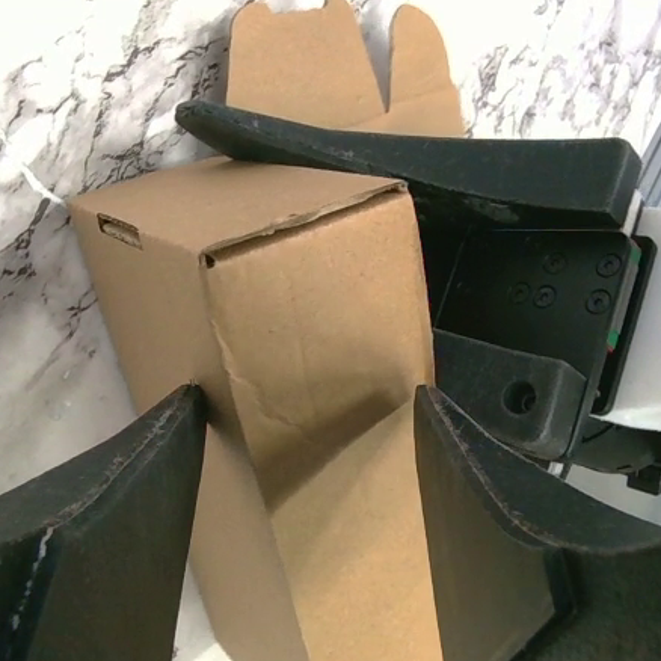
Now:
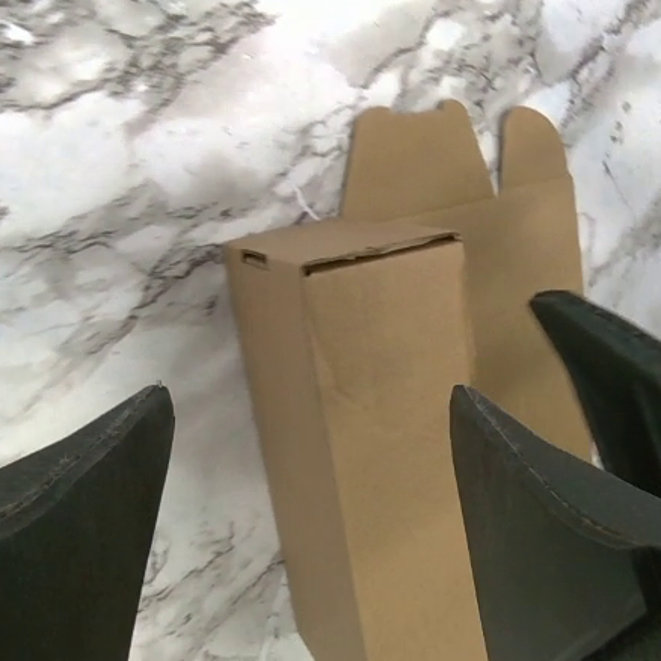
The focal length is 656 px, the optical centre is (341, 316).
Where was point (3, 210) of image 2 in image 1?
out of view
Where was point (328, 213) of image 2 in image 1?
[85, 191]
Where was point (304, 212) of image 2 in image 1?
[43, 199]
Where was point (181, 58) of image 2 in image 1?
out of view
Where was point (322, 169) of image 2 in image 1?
[55, 132]
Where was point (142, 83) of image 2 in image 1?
out of view
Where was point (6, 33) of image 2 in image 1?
out of view
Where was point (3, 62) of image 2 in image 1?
out of view
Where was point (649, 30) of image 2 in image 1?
out of view
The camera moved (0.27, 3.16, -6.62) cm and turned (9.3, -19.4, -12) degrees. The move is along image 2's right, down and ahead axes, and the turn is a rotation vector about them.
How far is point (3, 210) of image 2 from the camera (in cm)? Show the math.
In image 1: out of view, so can't triangulate
Depth by eye ≈ 21.6 cm
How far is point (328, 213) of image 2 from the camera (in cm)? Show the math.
In image 1: (85, 191)
Lens distortion: small
With the camera's turn undone = (85, 191) rotated by (-9.3, 19.4, 12) degrees = (338, 280)
Shift in y = 280 - 213 = 67 px
Pixels from centre = 280 - 316 = -36 px
Depth = (focal length · move down - pixels from centre · move ahead) / shift = (656 · 3.16 - (-36) · (-6.62)) / 67 = (2072.96 - 238.32) / 67 = 1834.64 / 67 = 27.4 cm
